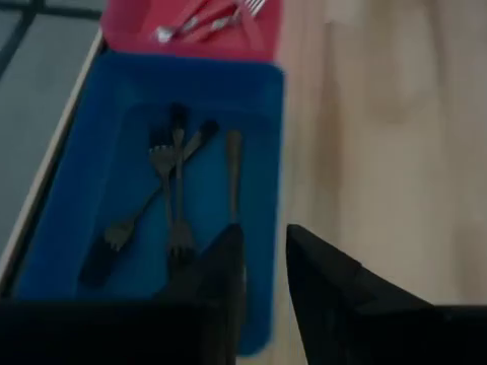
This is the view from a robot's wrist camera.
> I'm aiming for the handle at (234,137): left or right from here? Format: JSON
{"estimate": "left"}
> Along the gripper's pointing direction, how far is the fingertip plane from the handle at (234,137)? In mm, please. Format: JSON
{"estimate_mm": 244}
